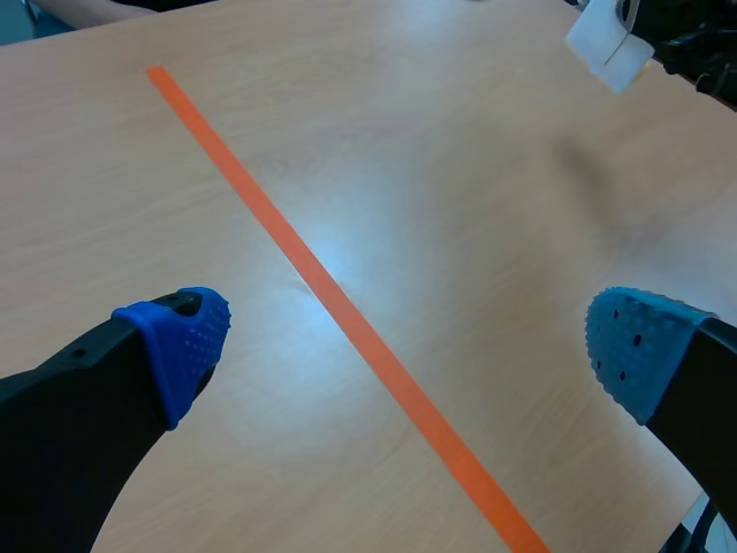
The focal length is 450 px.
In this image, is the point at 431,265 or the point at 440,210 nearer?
the point at 431,265

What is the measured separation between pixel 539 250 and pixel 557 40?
0.340m

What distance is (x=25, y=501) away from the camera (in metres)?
0.061

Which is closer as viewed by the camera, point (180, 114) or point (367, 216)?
point (367, 216)

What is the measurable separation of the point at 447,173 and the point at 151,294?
277 mm

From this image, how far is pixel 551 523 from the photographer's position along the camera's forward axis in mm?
285

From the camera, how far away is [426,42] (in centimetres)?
53.4

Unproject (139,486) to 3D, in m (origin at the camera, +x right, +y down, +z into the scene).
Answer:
(-0.139, 0.121, 0.269)

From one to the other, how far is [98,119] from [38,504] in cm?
44.4

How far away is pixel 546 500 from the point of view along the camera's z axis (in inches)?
11.49

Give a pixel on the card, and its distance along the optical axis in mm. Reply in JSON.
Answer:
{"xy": [605, 46], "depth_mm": 376}

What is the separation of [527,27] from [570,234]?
329mm

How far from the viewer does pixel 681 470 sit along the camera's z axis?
1.022 ft

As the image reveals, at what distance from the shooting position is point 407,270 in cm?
36.9

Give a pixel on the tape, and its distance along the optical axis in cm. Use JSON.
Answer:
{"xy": [334, 305], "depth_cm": 34.5}

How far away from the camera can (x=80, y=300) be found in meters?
0.323

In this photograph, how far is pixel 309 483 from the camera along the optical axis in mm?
281

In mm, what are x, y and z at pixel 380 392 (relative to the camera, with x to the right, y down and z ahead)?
(5, 74, 315)

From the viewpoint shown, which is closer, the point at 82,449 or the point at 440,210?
the point at 82,449
